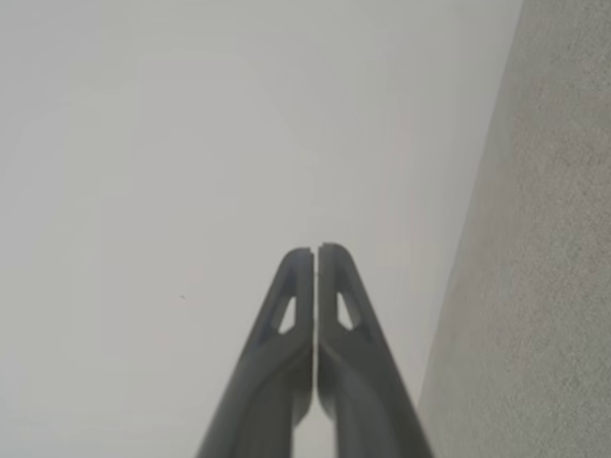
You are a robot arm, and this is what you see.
> Determine the distance from the spot at pixel (533, 438) to the spot at pixel (539, 334). In centimeters, please.
Approximately 6.0 cm.
> ok so the spot at pixel (533, 197) and the spot at pixel (587, 192), which one is further away from the camera in this shot
The spot at pixel (533, 197).
> Which of the spot at pixel (506, 335) and the spot at pixel (539, 334) is at the greater distance from the camera?
The spot at pixel (506, 335).
> What's the depth of the spot at pixel (561, 372) in this frame? In centimeters, please.
Approximately 27.6 cm.
> What's the depth of the spot at pixel (575, 122) in this frame? In centimeters, please.
Approximately 26.2 cm.
> depth of the spot at pixel (533, 438)
In centimeters, please.
Approximately 31.0 cm.
> How far off is the spot at pixel (575, 122) from the spot at pixel (587, 192)? In centimeters, please.
Approximately 3.9 cm.
